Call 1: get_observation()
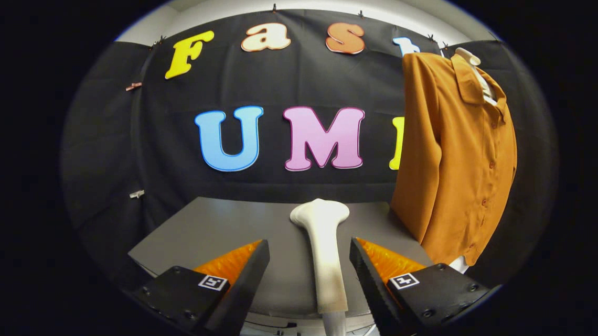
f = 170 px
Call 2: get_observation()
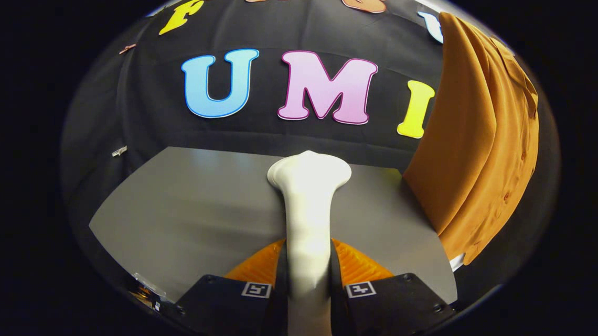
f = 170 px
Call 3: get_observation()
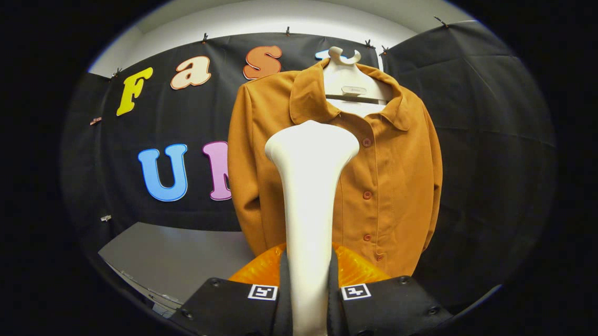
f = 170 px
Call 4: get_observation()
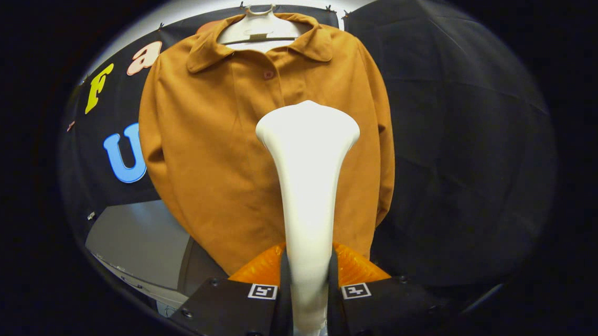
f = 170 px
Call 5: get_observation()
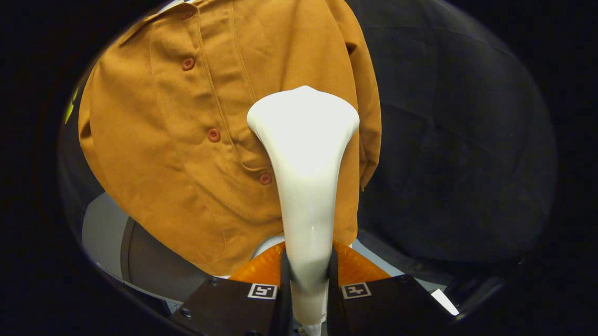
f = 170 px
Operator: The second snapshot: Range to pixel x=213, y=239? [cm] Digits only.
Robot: 14.5
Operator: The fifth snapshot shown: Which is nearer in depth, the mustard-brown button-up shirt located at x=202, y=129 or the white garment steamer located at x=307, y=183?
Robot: white garment steamer
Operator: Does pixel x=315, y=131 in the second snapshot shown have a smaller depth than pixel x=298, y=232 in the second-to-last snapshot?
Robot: no
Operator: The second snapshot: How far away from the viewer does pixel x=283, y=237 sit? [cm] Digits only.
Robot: 15.6
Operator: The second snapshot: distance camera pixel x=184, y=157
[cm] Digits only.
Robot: 29.0
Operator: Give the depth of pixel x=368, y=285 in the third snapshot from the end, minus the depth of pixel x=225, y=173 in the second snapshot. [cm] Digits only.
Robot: -18.9
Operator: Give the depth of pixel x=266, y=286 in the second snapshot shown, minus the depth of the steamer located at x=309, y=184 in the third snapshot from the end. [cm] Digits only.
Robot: -5.7
